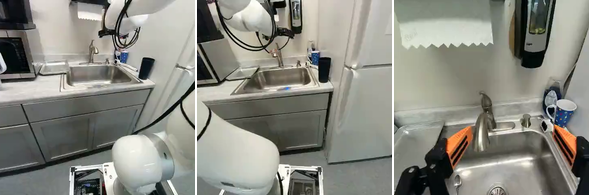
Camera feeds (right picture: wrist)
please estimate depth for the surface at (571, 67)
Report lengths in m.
From where the picture was taken, the surface at (571, 67) is about 0.468 m away.

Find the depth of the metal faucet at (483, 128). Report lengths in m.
In this image, the depth of the metal faucet at (483, 128) is roughly 0.321 m.

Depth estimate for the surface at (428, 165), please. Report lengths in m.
The depth at the surface at (428, 165) is 0.111 m.

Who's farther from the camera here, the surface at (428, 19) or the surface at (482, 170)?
When the surface at (428, 19) and the surface at (482, 170) are compared by camera distance, the farther is the surface at (482, 170).

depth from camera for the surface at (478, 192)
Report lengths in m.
The distance from the camera to the surface at (478, 192) is 0.508 m.

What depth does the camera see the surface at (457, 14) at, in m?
The camera sees the surface at (457, 14) at a depth of 0.250 m.

